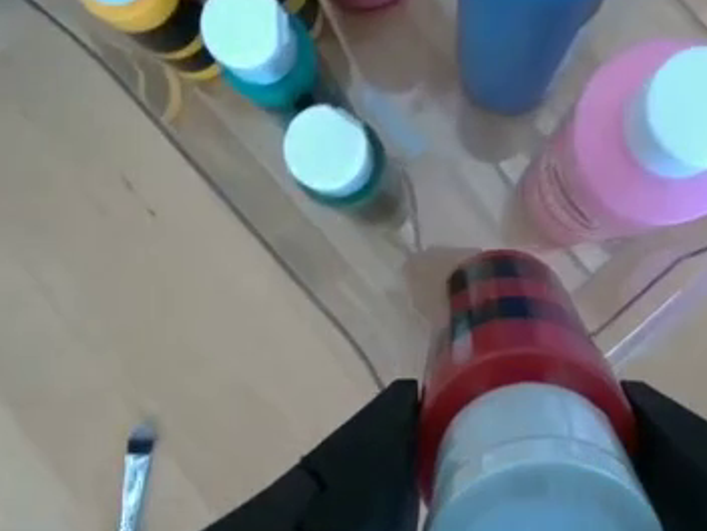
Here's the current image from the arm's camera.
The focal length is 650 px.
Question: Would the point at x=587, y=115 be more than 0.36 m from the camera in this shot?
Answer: No.

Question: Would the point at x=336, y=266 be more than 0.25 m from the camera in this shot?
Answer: Yes.

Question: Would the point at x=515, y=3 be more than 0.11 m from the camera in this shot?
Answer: Yes.

